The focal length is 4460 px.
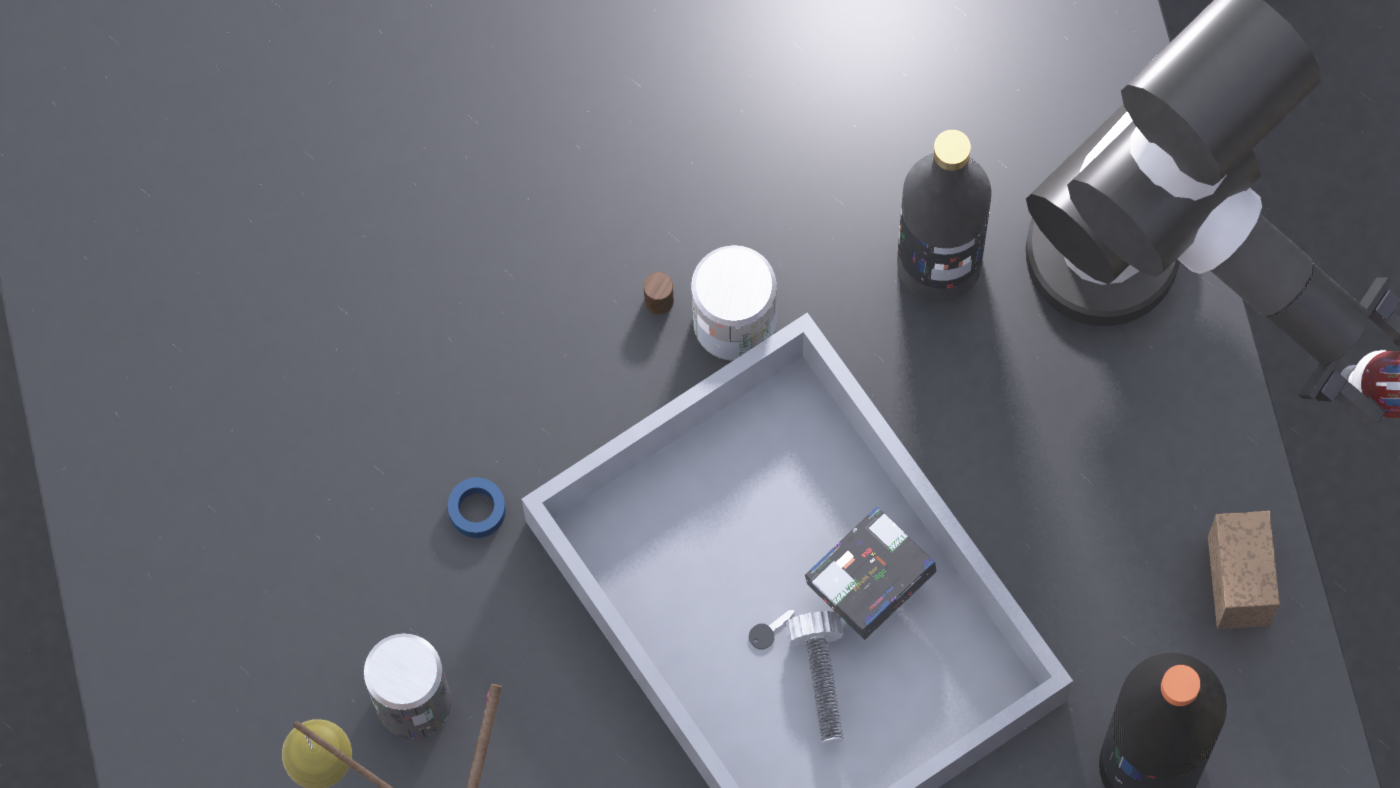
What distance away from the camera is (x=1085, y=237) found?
3794 millimetres

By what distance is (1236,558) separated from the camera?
383.3 cm

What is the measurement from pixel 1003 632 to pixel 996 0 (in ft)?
1.953

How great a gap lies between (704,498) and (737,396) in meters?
0.096

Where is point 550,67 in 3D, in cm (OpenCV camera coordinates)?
(-13.6, -29.7, 405.6)

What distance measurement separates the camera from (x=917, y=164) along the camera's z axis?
3816mm

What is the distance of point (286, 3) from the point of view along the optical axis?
13.379 ft

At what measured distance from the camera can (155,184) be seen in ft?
13.219

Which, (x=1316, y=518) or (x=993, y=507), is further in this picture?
(x=1316, y=518)

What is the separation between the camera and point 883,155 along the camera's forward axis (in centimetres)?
402.6

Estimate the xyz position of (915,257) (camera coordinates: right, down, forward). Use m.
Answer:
(0.188, -0.119, 3.894)

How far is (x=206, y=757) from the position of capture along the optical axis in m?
3.875

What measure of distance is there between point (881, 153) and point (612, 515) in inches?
16.35

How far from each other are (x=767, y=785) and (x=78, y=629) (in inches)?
24.39

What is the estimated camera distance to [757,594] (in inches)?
153.80

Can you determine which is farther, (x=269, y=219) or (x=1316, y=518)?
(x=1316, y=518)
